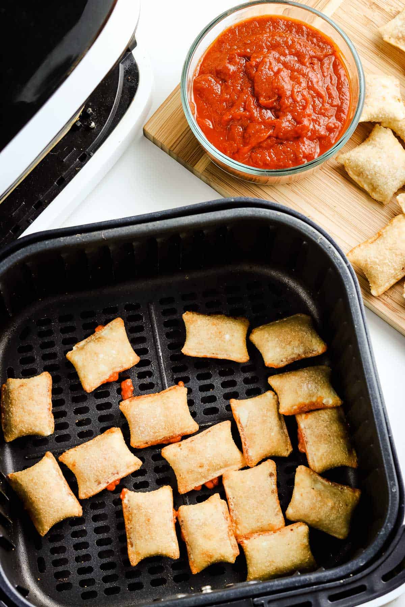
the crispy pizza roll near (x=45, y=493) distance from the red tomato sauce near (x=271, y=93): 0.268 m
the spot at pixel (x=66, y=291) / the spot at pixel (x=45, y=116) distance: 0.154 m
distance camera to the spot at pixel (x=45, y=116): 0.439 m
range the spot at pixel (x=379, y=141) to the spot at pixel (x=9, y=429): 0.286 m
depth to the red tomato sauce near (x=271, y=93): 0.550 m
the crispy pizza roll near (x=45, y=493) depth (from camera): 0.538 m
the spot at pixel (x=379, y=141) depth value: 0.582 m
sensor-to-spot at pixel (x=9, y=429) distance: 0.550 m
